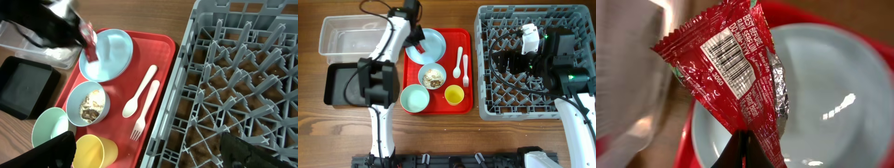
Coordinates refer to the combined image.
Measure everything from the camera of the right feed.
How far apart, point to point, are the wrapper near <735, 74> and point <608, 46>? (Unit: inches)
5.0 in
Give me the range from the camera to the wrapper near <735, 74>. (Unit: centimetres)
About 8.7 cm.
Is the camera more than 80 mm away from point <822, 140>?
Yes
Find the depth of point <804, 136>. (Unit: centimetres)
I'd say 15.9 cm.
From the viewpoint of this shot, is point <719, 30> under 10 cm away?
Yes
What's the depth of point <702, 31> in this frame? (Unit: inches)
3.1 in.
